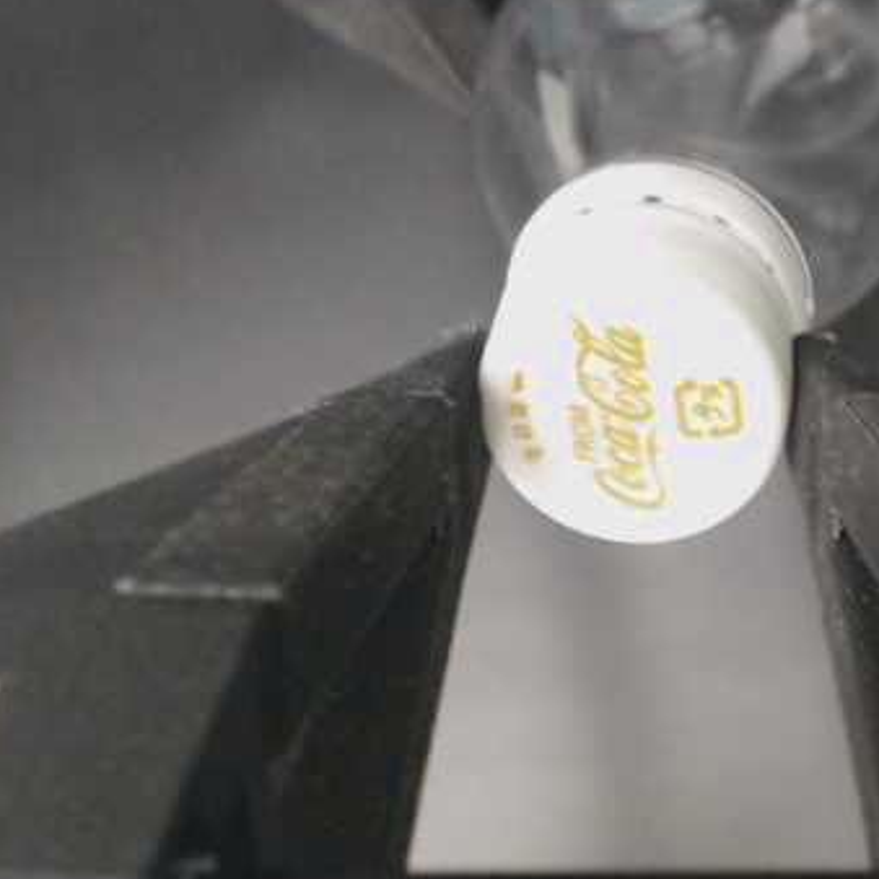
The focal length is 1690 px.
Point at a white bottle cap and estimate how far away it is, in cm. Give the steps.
Position in the image: (654, 304)
Edges: (602, 538), (685, 163)
Apparent size = √((685 - 602)² + (538 - 163)²) = 384 px
True size ≈ 4.0 cm
Distance from the camera = focal length × true size / apparent size = 1690 × 4.0 / 384 = 17.6 cm
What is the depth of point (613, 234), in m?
0.165
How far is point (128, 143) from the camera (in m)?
0.384
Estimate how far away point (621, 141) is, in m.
0.220
